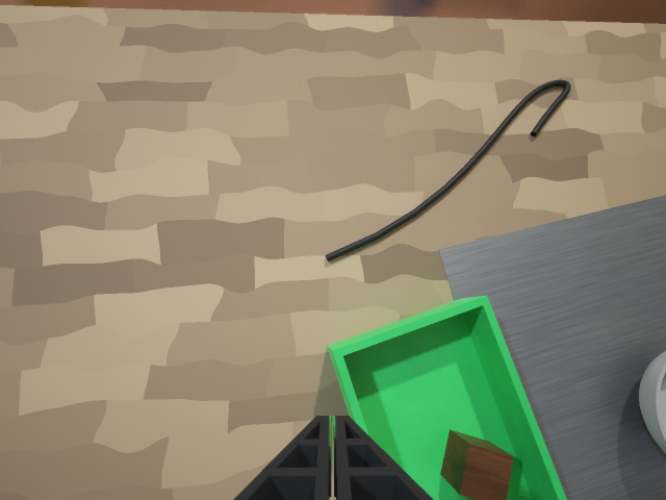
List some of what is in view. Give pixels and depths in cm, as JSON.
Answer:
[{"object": "block", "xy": [477, 467], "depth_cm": 23.9}, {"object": "tray", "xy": [443, 396], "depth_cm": 27.7}]

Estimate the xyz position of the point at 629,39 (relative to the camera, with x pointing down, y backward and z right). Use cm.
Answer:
(-21.6, -36.8, 30.3)

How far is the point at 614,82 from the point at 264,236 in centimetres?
37.3

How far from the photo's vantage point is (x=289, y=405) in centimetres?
26.6

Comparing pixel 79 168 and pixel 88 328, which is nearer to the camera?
pixel 88 328

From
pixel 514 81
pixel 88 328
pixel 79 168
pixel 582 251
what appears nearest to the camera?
pixel 88 328

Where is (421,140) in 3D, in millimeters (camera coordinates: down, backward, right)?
(-98, -320, 79)

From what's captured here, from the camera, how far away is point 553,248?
1.029 ft

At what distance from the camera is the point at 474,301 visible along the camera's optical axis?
0.836ft

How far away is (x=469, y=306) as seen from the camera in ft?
0.83

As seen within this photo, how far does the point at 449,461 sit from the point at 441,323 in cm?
9.8

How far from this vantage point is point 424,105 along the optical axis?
32.6cm

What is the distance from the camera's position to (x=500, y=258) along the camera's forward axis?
30.6 centimetres

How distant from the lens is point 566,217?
32.1 centimetres

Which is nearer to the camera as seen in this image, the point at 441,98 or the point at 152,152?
the point at 152,152

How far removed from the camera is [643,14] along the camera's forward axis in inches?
51.31

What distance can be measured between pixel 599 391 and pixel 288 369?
0.834 ft

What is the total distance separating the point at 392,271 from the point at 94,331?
0.750 feet
